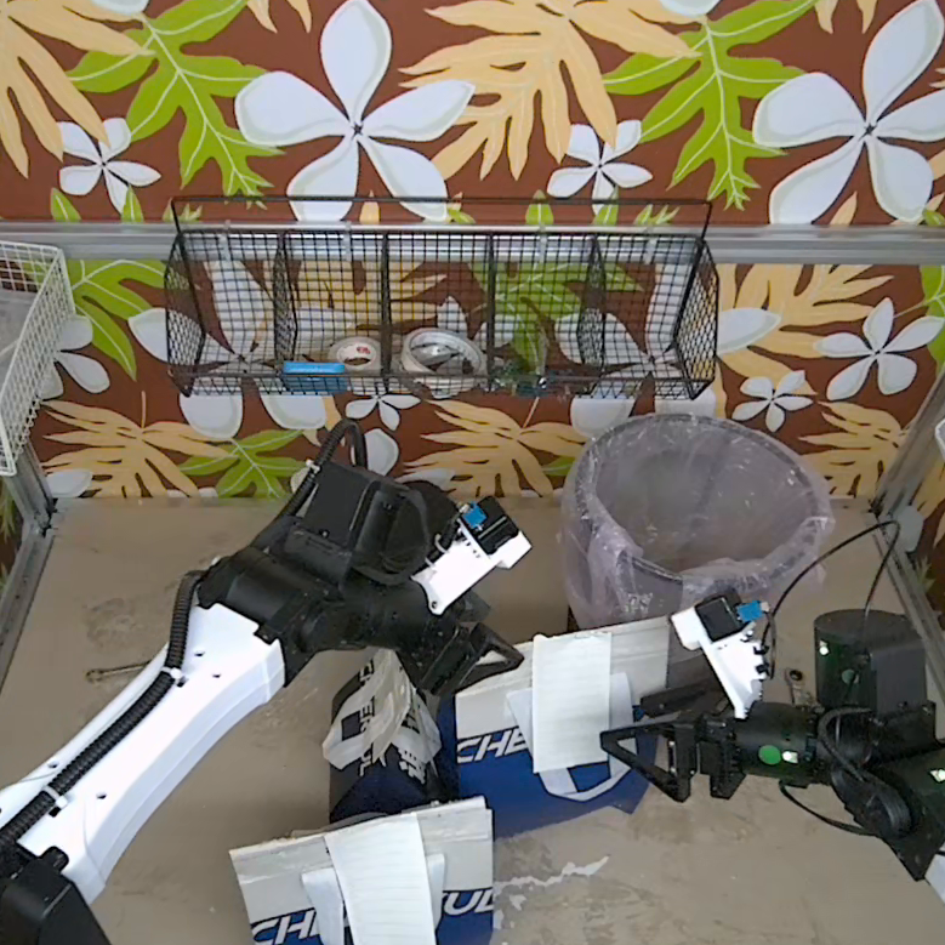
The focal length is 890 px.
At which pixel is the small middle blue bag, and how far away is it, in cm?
(383, 783), 84.3 cm
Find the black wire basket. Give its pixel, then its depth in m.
(285, 295), 0.985 m
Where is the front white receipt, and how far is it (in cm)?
(381, 869), 67.8 cm
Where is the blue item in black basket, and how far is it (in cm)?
(301, 375), 91.8 cm
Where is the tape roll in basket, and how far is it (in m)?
(439, 357), 0.989 m
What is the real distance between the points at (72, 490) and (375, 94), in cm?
69.6
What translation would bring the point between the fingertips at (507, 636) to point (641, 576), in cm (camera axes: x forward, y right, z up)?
5.1, 12.7, 5.2
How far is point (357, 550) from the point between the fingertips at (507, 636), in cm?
19.4
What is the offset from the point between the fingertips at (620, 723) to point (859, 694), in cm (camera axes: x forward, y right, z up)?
-14.3, 12.8, 4.1
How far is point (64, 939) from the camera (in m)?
0.44
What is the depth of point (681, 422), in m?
0.94
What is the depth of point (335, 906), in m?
0.69
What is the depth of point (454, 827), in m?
0.67
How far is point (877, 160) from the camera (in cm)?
90.6
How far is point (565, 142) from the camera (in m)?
0.89
